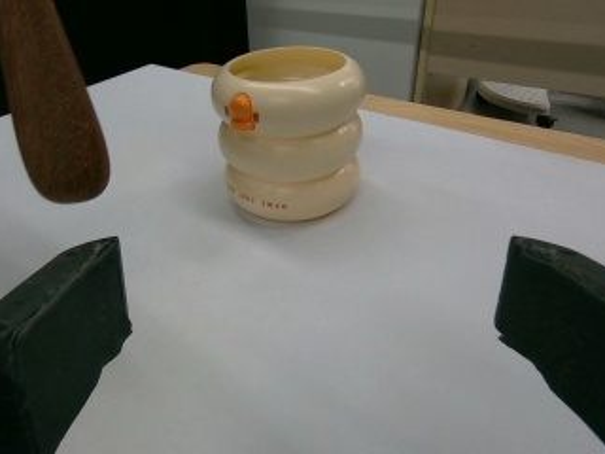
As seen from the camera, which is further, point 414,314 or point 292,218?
point 292,218

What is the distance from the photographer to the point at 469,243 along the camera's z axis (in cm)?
27.5

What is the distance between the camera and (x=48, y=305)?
6.2 cm

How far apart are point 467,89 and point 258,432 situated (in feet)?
6.945

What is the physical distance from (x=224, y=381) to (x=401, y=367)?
8.7 cm

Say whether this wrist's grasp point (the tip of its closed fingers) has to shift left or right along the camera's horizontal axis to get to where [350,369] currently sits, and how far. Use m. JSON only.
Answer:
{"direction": "right", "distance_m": 0.022}

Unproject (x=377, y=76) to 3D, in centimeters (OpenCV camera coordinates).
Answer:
(27.1, -55.1, 152.4)

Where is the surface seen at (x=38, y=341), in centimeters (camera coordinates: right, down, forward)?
(-4.0, 1.7, 6.0)

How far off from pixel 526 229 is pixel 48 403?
29.3cm

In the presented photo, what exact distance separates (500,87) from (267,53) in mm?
1801

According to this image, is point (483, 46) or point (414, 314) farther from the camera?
point (483, 46)

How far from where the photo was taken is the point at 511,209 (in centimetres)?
30.4

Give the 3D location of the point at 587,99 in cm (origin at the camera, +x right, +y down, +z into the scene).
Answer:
(127.2, -57.3, 191.8)

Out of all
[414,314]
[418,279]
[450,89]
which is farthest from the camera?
[450,89]

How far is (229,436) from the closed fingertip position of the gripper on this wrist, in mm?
111

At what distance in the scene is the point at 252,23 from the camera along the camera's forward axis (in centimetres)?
170.4

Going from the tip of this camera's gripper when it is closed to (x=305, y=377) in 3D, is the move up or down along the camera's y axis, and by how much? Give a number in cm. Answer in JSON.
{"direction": "down", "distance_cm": 6.6}

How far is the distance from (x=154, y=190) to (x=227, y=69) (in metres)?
0.126

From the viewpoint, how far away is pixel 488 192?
321 millimetres

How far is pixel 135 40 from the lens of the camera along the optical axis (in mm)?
1077

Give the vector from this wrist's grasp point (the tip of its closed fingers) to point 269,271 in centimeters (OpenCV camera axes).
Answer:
(-2.2, 2.1, 14.5)

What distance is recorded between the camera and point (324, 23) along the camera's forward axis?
59.94 inches

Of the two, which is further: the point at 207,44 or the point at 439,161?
the point at 207,44

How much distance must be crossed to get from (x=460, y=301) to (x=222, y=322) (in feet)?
0.438

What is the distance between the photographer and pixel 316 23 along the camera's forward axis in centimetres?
154.2

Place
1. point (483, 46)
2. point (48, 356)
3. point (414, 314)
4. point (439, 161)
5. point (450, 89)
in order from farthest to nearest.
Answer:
point (450, 89) → point (483, 46) → point (439, 161) → point (414, 314) → point (48, 356)

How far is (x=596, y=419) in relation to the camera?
0.248 feet
